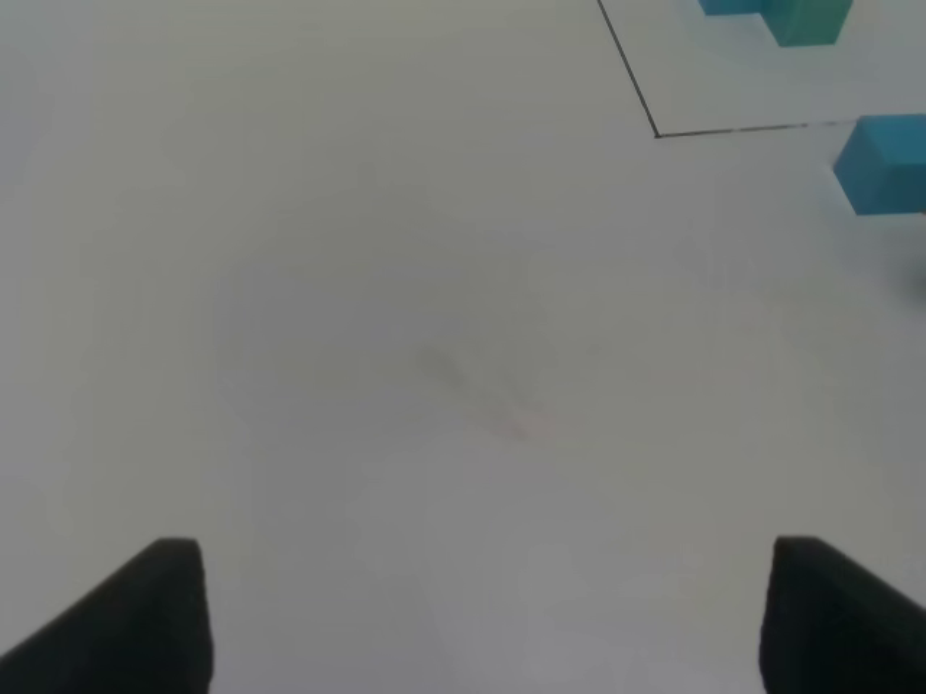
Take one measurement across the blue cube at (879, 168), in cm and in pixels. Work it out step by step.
True size ~ 5.5 cm
Endpoints: (879, 116), (879, 214)
Apparent size = 214 - 116 = 98 px
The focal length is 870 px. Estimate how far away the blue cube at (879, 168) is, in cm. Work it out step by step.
Distance = focal length * true size / apparent size = 870 * 5.5 / 98 = 48.8 cm
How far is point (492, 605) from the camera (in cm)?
35.2
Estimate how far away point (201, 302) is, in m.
0.425
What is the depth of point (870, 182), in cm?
49.9
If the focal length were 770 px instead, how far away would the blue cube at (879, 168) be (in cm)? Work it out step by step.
Distance = focal length * true size / apparent size = 770 * 5.5 / 98 = 43.2 cm
